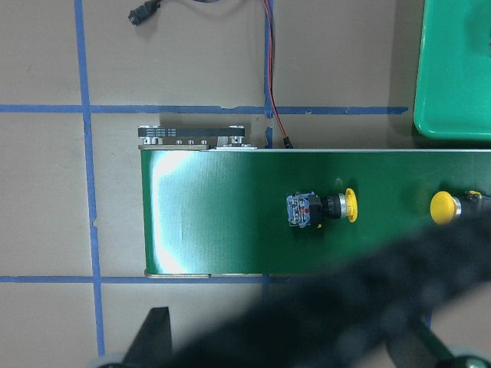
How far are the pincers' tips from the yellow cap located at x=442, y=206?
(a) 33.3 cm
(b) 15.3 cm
a
